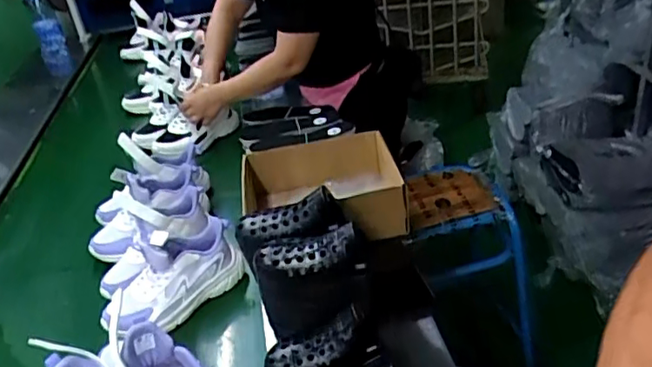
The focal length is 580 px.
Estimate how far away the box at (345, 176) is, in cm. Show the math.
Opposite edges: (241, 204), (405, 184)
Physical size ≈ 29.5 cm
Size in pixels = √((405 − 241)² + (204 − 184)²) = 165 px
Distance = focal length × physical size ÷ size in pixels = 580 × 29.5 ÷ 165 = 103.7 cm
